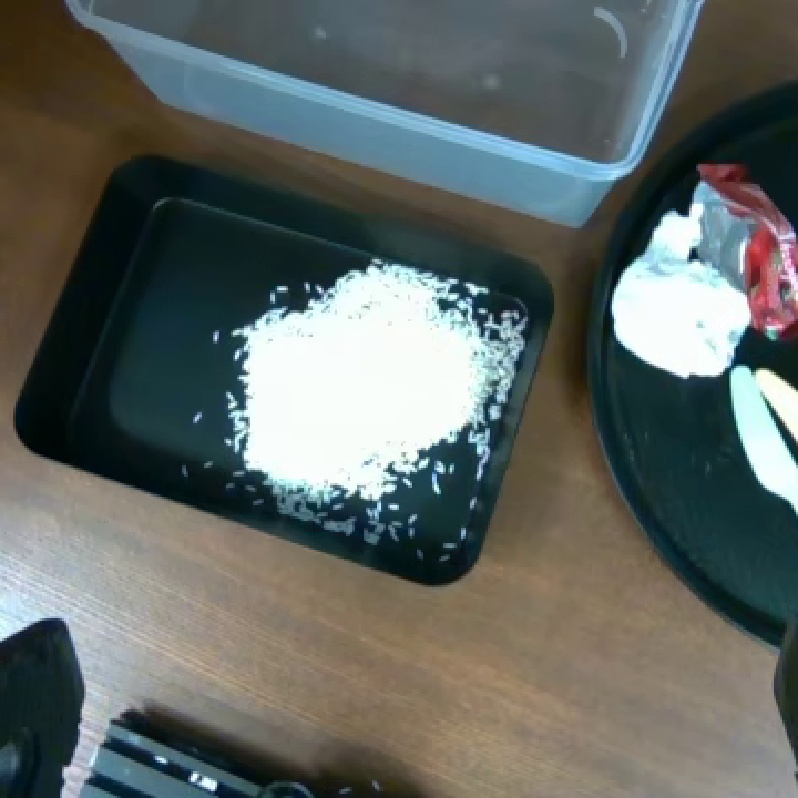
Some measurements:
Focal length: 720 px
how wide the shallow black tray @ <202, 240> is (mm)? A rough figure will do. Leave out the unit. 193
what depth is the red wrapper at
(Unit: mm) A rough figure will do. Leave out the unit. 397
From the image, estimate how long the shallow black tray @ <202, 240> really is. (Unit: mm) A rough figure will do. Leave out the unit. 272
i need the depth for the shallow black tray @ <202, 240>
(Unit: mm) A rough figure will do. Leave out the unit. 450
